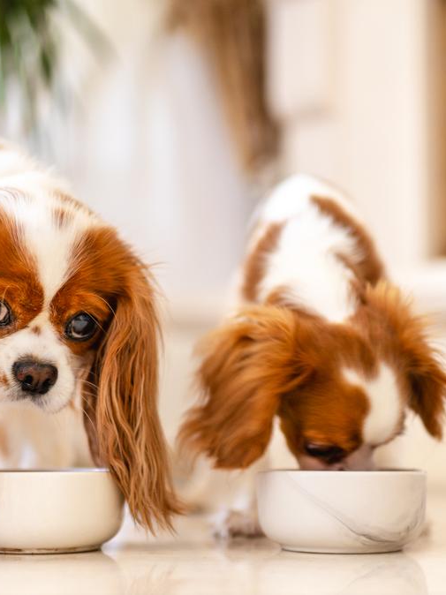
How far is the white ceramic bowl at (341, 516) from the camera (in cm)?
107.7
